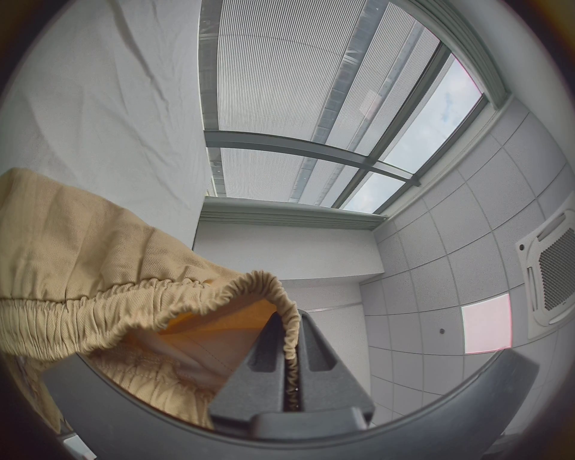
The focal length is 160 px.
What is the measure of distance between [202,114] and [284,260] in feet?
6.009

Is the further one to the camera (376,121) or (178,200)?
(376,121)

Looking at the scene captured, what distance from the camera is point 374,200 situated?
220.1cm

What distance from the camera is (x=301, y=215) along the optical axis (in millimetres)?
2043

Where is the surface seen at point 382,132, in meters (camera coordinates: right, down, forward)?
(0.933, -0.952, 1.213)

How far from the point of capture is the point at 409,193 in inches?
74.74

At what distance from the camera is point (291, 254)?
2097mm

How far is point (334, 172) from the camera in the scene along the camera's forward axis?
1.608 m

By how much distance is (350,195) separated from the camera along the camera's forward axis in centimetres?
200.0

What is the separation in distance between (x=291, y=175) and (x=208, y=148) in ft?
2.847

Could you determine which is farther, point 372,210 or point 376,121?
point 372,210

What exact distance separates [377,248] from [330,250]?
0.973 m

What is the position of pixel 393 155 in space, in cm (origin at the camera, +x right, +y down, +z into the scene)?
(121.9, -85.2, 145.9)

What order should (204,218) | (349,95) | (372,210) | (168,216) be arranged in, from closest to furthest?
1. (168,216)
2. (349,95)
3. (204,218)
4. (372,210)

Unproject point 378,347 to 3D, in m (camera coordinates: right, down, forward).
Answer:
(1.593, 2.034, 2.023)

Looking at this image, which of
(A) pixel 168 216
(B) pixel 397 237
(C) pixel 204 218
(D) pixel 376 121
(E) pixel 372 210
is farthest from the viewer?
(E) pixel 372 210

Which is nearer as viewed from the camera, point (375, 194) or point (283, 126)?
point (283, 126)

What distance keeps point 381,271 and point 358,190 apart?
55.41 inches

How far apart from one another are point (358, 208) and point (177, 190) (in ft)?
7.851

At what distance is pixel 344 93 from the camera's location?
0.906 meters

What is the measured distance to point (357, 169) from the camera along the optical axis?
5.333 feet

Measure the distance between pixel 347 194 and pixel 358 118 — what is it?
3.317 ft

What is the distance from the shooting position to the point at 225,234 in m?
1.997
